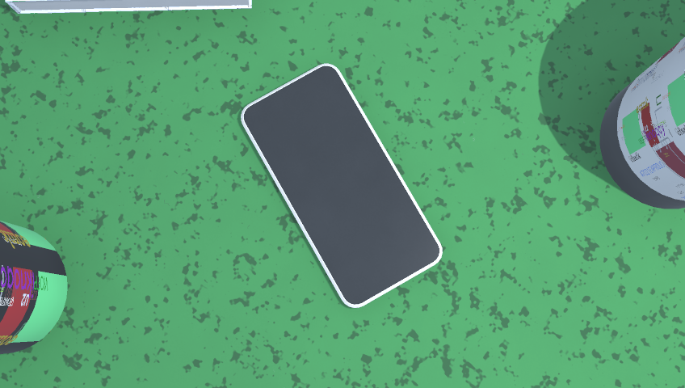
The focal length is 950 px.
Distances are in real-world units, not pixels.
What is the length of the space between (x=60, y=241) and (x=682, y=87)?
38.1cm

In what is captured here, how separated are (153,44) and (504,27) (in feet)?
0.753

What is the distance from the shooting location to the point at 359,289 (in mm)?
590

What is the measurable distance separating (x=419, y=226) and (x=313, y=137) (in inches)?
3.47

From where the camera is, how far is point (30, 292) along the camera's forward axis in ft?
1.719

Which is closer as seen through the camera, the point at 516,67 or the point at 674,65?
the point at 674,65

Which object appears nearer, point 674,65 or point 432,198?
point 674,65

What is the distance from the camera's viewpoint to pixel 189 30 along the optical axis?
62.1 cm

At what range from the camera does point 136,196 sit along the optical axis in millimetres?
607

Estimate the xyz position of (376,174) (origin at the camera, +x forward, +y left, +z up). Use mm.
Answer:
(600, -22, 12)

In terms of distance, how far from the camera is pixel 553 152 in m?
0.610

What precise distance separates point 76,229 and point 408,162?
0.216 m

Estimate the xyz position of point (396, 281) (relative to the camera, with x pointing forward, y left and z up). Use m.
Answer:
(0.591, -0.033, -0.054)

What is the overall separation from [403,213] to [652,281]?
16.2 centimetres

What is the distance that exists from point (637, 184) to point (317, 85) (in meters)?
0.207

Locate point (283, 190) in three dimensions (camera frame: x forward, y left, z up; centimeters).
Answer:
(59.9, 3.7, 0.2)

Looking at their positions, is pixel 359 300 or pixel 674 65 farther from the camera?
pixel 359 300

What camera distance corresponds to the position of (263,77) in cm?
61.7

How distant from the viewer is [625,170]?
0.578 m

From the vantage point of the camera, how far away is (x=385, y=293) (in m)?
0.591

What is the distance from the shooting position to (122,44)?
0.620 meters
